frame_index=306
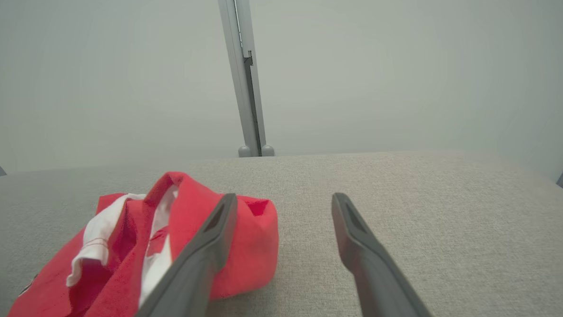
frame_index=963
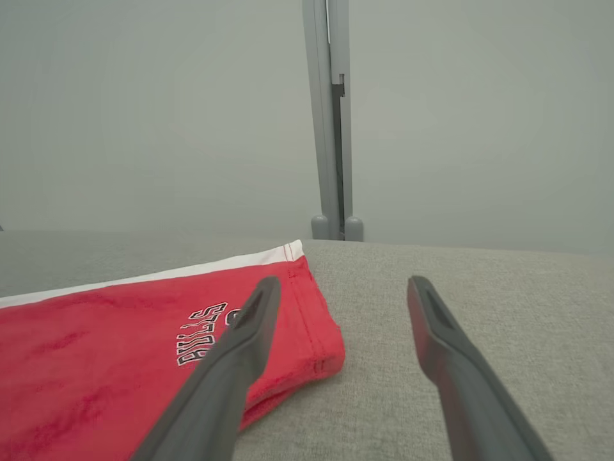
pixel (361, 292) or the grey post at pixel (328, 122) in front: pixel (361, 292)
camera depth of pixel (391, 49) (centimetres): 50.3
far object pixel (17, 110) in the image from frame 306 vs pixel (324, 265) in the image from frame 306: pixel (17, 110) in the image from frame 306
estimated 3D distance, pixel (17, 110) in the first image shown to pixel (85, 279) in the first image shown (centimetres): 96.4
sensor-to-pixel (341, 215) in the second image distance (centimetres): 69.2
